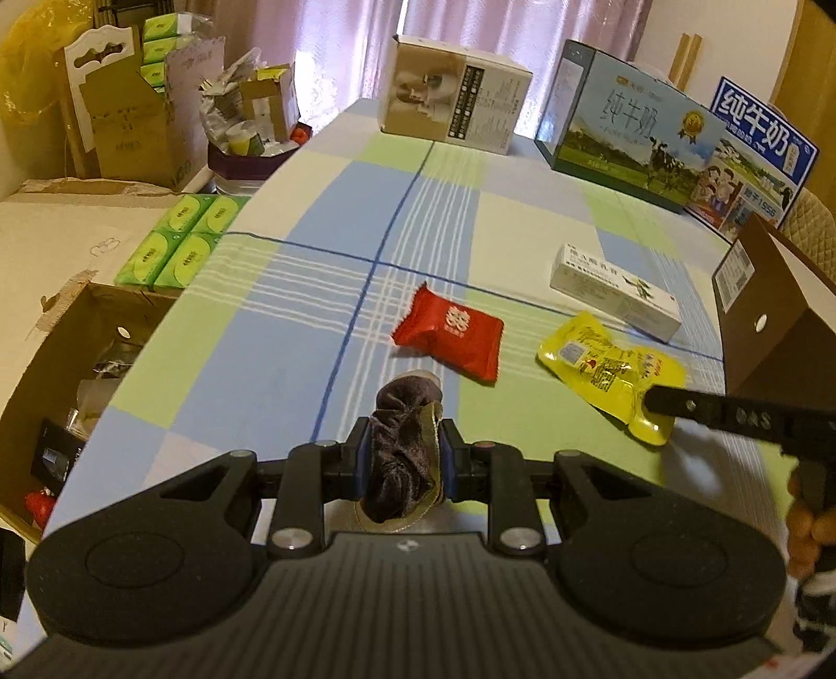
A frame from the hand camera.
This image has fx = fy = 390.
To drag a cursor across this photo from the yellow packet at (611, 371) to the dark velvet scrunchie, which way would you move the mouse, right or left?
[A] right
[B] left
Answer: B
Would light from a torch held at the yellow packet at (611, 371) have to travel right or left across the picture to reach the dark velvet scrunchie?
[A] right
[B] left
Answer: B
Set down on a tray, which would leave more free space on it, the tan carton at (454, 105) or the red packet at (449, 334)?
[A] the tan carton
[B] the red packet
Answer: B
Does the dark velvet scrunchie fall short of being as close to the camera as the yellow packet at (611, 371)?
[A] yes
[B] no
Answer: B
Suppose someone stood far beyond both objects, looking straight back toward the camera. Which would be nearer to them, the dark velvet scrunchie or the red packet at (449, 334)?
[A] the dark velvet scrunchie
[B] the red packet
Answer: B
